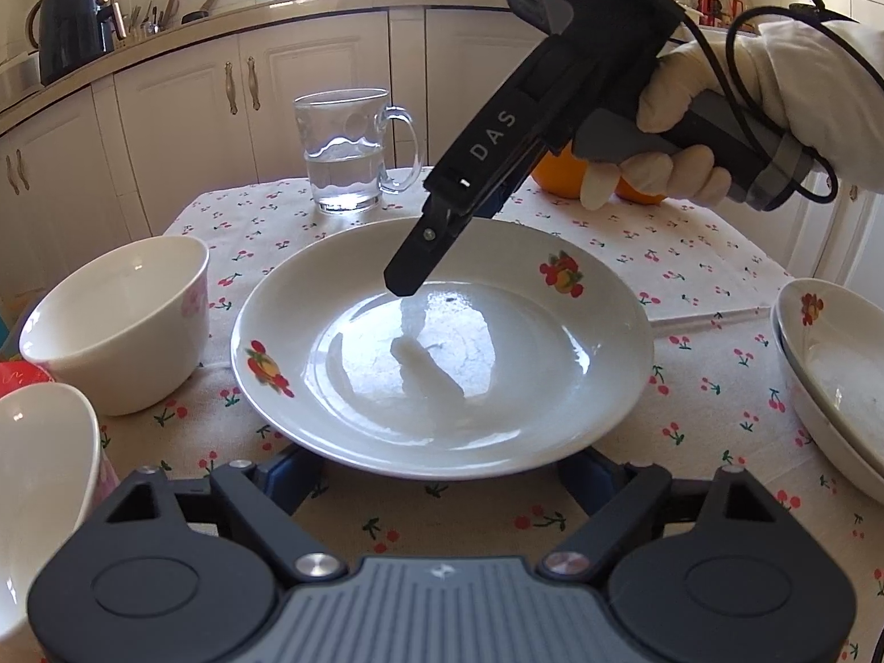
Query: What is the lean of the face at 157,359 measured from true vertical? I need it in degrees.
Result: 15
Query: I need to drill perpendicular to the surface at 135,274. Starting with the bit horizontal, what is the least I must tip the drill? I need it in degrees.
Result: 42
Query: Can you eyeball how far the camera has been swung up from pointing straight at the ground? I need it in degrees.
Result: 51
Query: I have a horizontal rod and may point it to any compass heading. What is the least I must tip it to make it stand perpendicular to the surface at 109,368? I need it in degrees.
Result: 15
